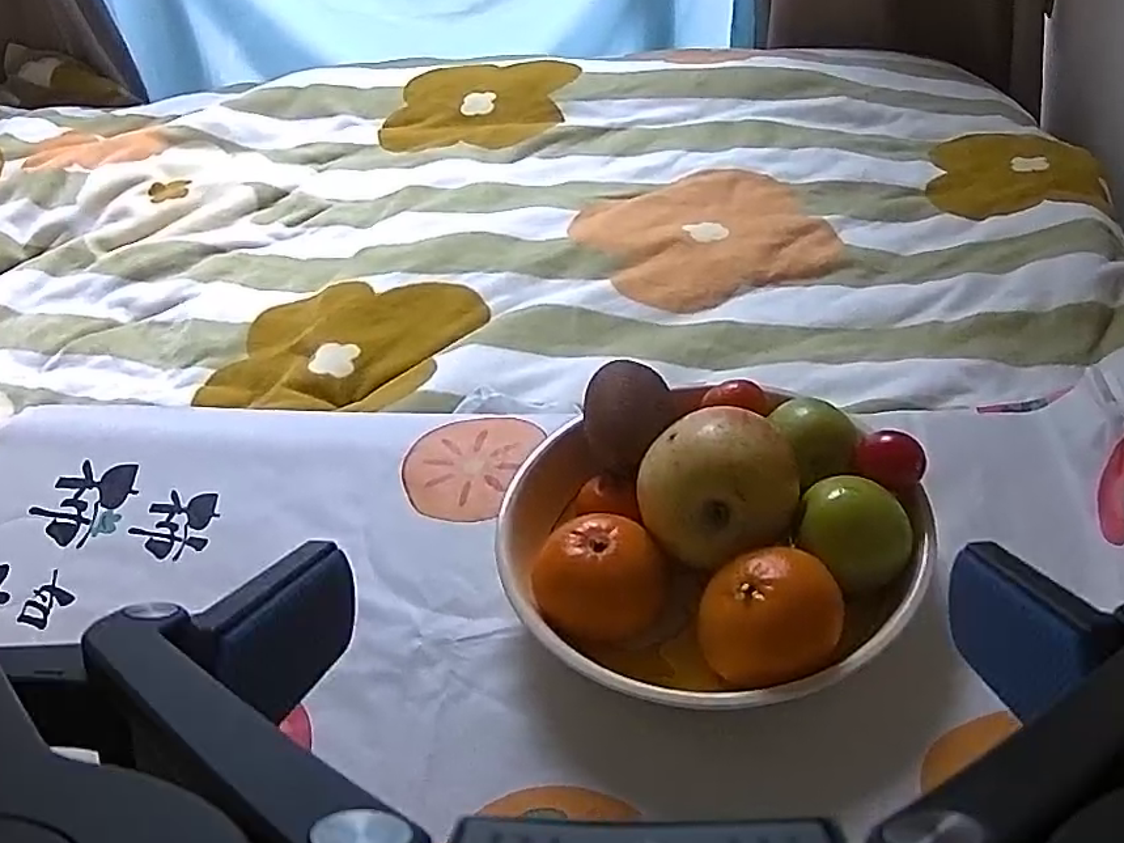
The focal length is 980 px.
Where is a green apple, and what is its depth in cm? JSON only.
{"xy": [852, 524], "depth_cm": 41.0}
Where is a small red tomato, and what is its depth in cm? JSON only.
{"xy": [889, 458], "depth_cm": 44.2}
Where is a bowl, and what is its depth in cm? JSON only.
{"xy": [664, 672], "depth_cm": 40.0}
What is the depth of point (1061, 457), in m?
0.50
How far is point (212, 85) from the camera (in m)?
1.75
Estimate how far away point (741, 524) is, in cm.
41.1
